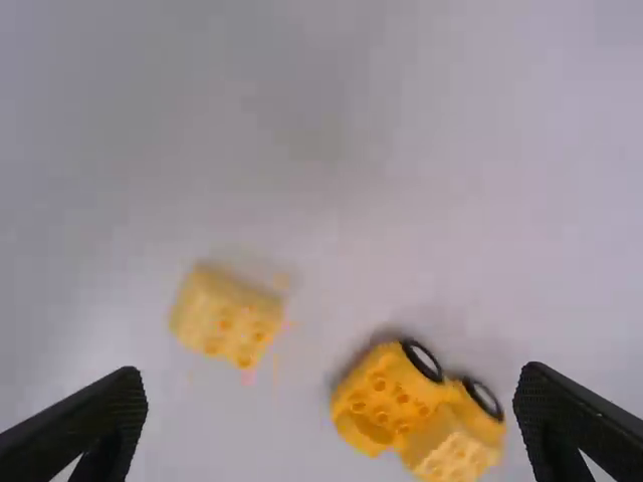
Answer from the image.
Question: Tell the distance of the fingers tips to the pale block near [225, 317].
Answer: The pale block near [225, 317] is 82 mm away.

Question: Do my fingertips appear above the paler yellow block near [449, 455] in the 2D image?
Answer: Yep.

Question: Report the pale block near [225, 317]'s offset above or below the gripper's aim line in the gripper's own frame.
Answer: Move 27 mm down.

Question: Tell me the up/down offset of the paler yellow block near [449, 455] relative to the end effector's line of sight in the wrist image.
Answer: You need 101 mm down.

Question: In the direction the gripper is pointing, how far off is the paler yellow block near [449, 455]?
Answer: I'd say 53 mm.

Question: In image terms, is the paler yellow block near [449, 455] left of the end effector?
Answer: nope

